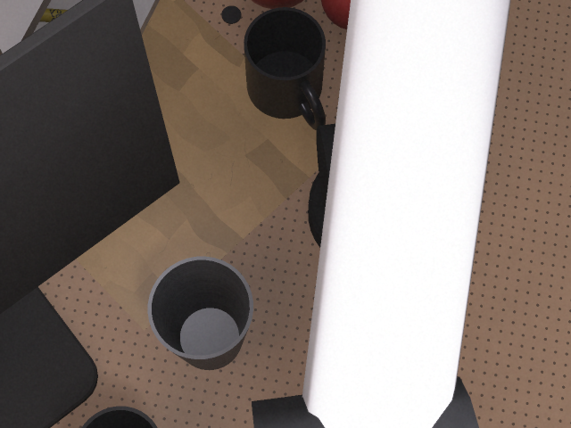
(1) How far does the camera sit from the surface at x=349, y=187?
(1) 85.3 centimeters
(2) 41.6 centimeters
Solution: 2
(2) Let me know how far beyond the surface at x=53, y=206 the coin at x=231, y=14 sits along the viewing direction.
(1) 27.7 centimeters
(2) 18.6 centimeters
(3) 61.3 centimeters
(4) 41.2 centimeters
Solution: 1
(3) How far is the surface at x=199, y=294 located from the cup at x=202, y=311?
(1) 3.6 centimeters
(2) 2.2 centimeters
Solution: 1
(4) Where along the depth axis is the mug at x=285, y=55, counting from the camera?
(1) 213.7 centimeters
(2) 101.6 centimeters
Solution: 2
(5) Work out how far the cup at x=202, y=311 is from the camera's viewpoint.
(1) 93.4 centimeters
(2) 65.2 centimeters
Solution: 1
